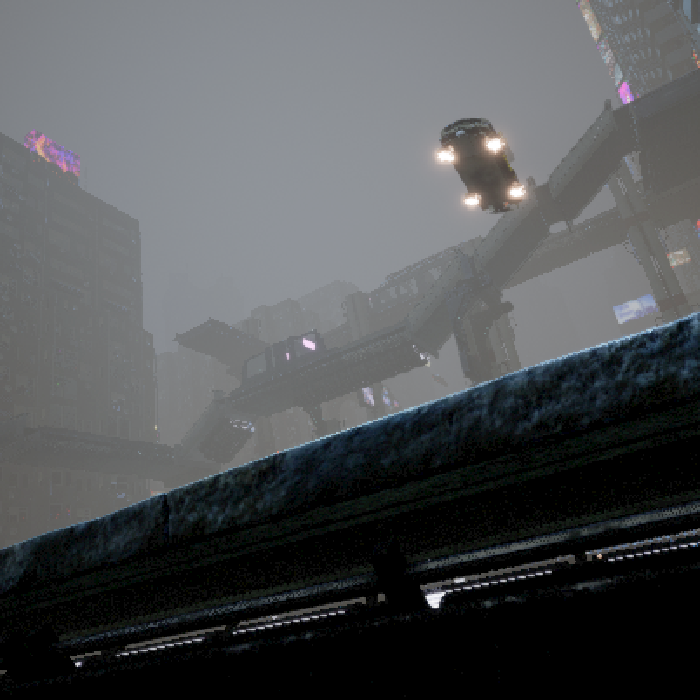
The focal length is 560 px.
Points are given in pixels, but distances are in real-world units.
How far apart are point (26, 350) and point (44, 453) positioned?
16.3m

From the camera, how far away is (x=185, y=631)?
2.26 metres

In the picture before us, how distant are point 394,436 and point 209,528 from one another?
45 cm

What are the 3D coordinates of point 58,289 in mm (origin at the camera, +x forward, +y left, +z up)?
(59231, 29529, 5942)

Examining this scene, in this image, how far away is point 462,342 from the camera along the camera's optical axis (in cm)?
3845

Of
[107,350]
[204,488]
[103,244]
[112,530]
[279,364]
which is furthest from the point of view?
[103,244]

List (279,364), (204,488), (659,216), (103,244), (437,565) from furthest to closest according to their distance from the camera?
(103,244) → (659,216) → (279,364) → (437,565) → (204,488)

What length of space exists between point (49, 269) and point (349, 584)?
2660 inches

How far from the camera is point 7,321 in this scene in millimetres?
52889

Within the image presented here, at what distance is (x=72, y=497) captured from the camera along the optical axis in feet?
171

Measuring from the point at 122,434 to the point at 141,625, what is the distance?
203ft

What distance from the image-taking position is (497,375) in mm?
43429

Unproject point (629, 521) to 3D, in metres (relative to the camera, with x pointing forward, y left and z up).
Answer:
(1.52, -0.80, -0.49)

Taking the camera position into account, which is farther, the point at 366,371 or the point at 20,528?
the point at 20,528

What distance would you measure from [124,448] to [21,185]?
104 ft

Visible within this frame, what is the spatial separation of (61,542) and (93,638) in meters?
1.47

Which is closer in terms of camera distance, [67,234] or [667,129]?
[667,129]

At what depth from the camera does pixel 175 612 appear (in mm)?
6836

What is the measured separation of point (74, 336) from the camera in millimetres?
58787

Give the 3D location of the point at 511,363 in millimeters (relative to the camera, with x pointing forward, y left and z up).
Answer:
(54171, -16079, -1419)

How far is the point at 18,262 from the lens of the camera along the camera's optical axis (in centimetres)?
5650

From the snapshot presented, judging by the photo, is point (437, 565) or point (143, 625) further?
point (143, 625)

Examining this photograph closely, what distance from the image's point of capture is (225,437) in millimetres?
50726
